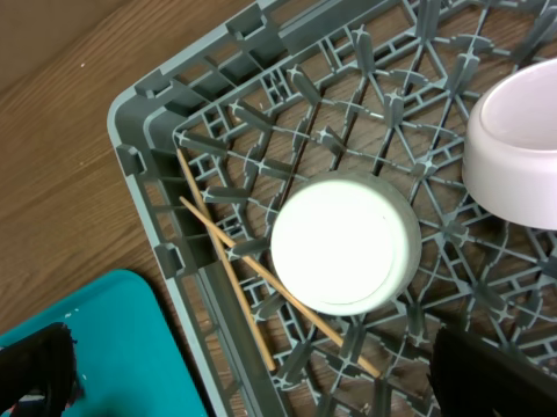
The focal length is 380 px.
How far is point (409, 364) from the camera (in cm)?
33.6
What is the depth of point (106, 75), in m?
0.464
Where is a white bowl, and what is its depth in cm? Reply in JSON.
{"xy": [545, 146], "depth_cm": 20.7}
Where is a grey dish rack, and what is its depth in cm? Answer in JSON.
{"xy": [331, 85], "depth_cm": 35.8}
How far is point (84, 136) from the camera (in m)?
0.477
